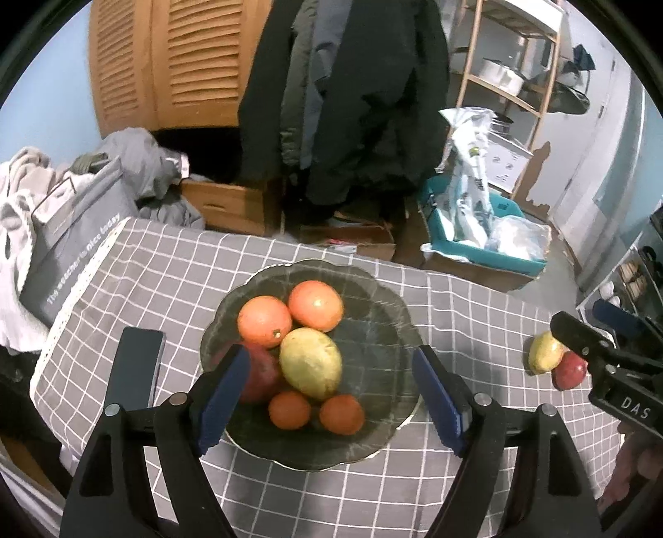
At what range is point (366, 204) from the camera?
906 mm

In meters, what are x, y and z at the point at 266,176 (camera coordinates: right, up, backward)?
(-0.153, 0.248, -0.564)

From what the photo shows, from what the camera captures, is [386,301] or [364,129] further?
[364,129]

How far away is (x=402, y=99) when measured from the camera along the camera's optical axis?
454 millimetres

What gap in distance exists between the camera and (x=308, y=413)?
23.0 cm

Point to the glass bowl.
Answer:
(232,298)

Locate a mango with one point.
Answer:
[545,353]

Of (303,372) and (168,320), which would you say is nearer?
(303,372)

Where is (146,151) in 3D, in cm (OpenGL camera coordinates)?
(-51.4, 35.9, -50.6)

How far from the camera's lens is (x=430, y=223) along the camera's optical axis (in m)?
0.55

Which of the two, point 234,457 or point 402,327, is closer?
point 234,457

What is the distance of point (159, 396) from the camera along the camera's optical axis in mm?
239

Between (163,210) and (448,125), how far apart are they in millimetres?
833

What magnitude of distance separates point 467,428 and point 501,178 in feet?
2.79

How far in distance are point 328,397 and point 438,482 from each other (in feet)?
0.54

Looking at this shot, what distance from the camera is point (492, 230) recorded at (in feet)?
1.75

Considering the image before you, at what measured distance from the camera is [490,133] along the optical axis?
1.736 ft

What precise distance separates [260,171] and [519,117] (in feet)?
3.41

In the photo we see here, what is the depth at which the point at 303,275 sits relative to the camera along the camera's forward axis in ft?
1.16
